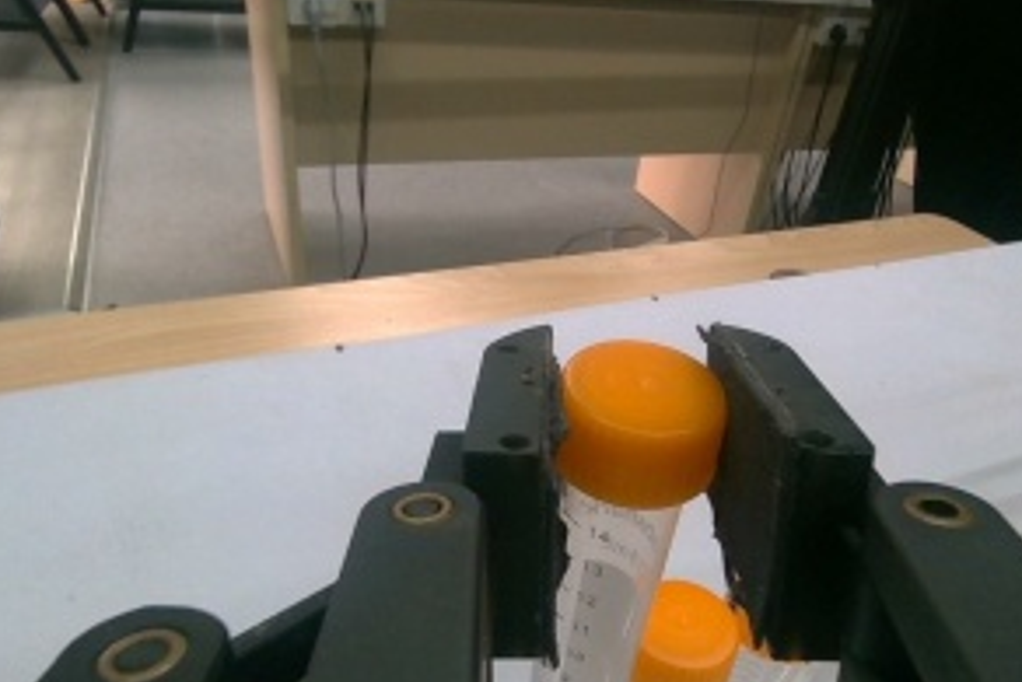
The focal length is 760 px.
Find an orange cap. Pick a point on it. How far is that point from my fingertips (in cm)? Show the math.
Where the fingertips would meet: at (621, 424), depth ≈ 11.2 cm
Orange cap: at (642, 396), depth ≈ 10.1 cm
Ahead = object depth − fingertip depth = 10.1 − 11.2 = -1.1 cm
Right of the fingertips ≈ 0.2 cm
Down from the fingertips ≈ -0.4 cm
Straight-line distance = √(ahead² + right² + down²) = √((-1.1)² + 0.2² + (-0.4)²) = 1.2 cm
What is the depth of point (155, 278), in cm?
173.5
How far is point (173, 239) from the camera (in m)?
1.902
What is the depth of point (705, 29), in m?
1.608
